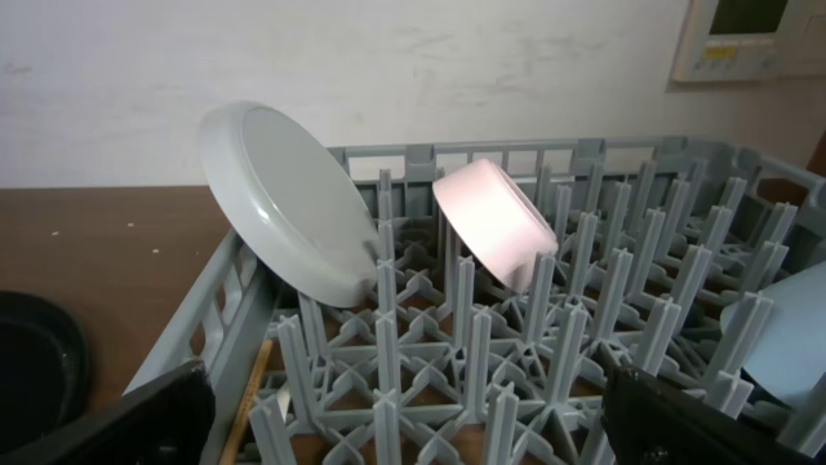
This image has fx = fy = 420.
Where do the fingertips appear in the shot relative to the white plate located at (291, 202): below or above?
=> below
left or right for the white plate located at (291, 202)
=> left
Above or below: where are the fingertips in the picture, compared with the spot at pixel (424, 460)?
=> above
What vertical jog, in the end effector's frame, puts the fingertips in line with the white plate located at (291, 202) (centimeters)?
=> 2.7 down
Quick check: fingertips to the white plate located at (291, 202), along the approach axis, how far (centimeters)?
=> 18.9
